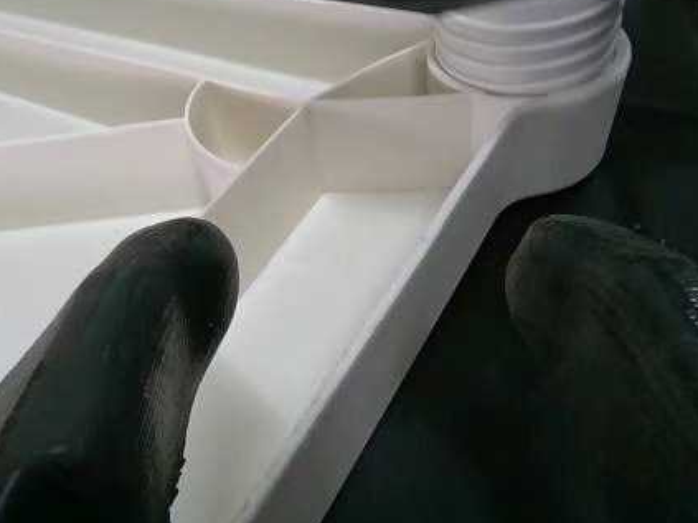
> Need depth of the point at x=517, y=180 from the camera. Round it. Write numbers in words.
seven inches
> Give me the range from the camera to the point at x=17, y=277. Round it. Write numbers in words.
seven inches
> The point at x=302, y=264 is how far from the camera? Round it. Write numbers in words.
six inches
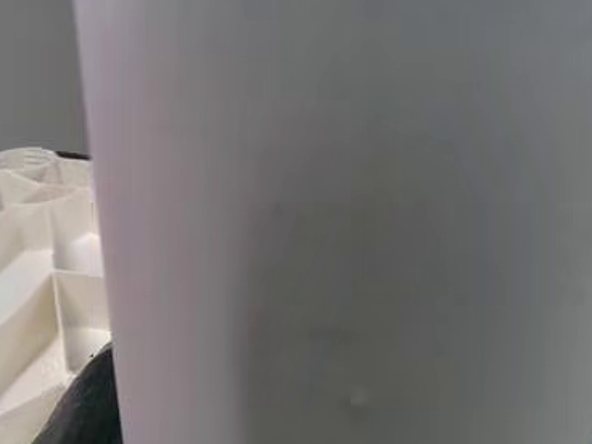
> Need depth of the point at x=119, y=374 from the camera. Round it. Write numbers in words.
two inches
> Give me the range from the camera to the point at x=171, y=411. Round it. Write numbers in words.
two inches
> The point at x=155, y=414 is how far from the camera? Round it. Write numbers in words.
two inches
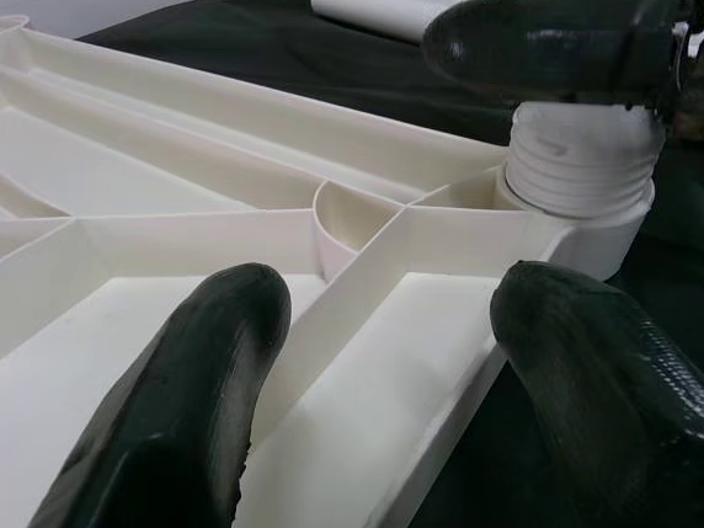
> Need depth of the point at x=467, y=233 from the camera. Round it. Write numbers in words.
seven inches
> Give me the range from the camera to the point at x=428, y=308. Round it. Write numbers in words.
six inches
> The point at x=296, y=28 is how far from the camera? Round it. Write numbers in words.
fifteen inches
